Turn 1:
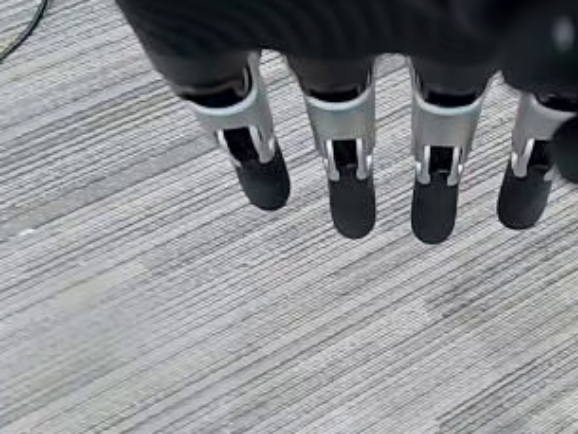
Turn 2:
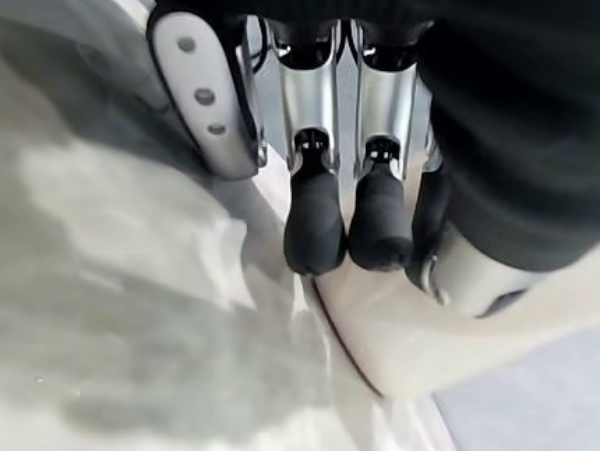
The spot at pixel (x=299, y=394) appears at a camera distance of 12.1 cm.
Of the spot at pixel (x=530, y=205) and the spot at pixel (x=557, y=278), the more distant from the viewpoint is the spot at pixel (x=557, y=278).
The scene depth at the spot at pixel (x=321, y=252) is 13.3 cm.
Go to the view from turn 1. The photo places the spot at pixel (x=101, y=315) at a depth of 64.2 cm.
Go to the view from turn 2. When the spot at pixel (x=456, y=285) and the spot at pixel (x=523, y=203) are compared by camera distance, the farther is the spot at pixel (x=456, y=285).
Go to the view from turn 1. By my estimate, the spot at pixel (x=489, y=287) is 63.5 cm from the camera.
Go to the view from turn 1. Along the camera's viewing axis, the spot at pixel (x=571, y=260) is 64.3 cm out.
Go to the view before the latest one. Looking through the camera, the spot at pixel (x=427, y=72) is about 11.8 cm away.
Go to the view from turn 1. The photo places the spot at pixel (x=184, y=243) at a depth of 66.6 cm.
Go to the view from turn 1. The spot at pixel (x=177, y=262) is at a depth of 65.9 cm.
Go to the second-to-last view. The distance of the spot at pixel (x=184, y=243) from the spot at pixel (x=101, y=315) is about 10.9 cm.
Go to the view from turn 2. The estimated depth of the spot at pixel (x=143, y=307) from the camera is 8.2 cm.
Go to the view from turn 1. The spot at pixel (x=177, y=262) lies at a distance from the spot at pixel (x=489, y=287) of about 33.8 cm.
